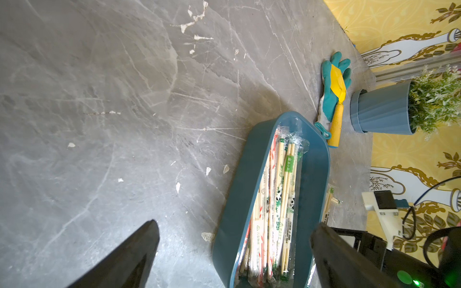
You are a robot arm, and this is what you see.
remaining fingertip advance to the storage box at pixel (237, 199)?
9.2 centimetres

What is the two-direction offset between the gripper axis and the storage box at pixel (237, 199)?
right: 0.8 centimetres and down: 7.1 centimetres

